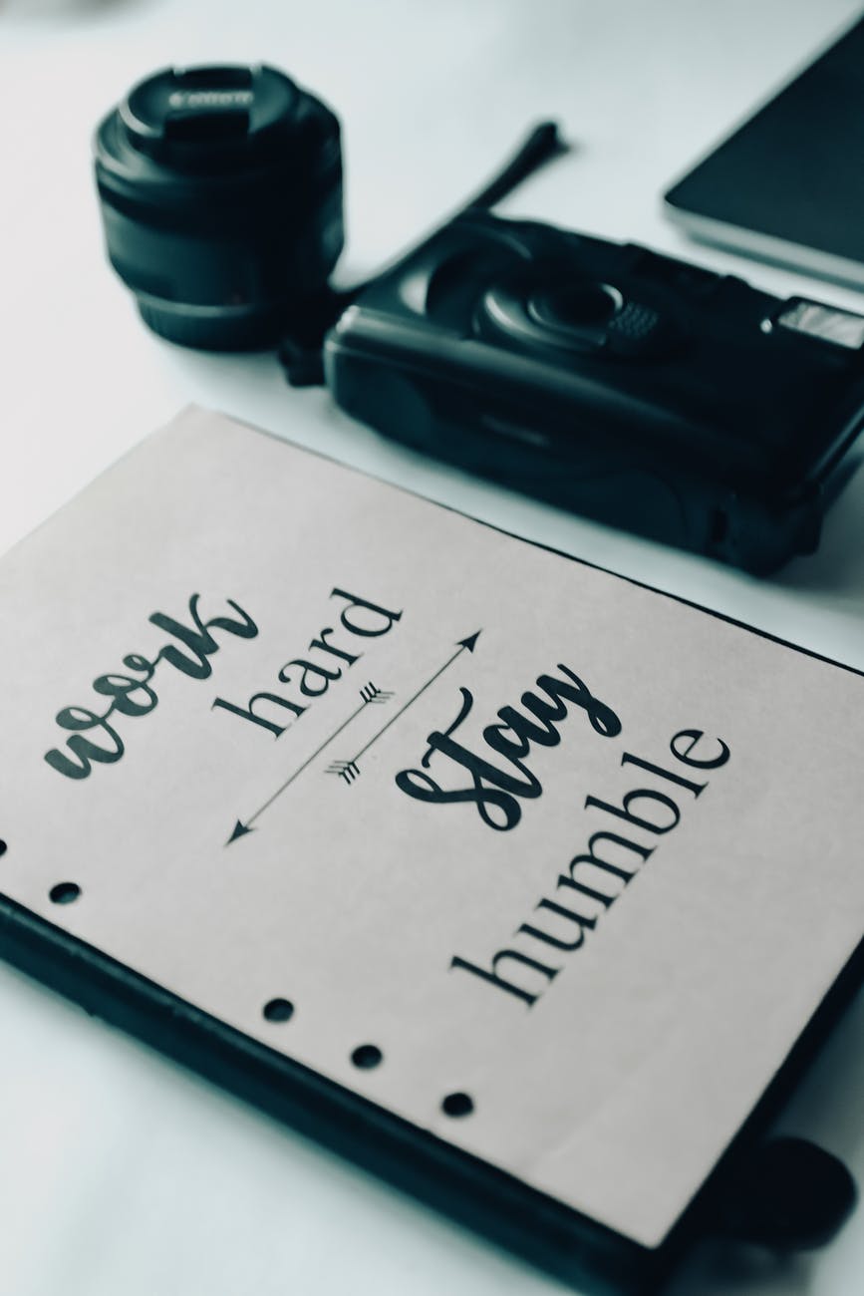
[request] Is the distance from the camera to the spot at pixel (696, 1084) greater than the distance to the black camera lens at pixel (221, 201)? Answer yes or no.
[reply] no
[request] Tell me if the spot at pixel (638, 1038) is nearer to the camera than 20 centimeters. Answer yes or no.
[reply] no
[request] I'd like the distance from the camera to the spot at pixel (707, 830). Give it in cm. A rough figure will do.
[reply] 50 centimeters
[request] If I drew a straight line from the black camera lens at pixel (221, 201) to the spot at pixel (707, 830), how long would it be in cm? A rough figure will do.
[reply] 22 centimeters
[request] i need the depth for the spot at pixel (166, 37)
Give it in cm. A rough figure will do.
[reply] 82 centimeters
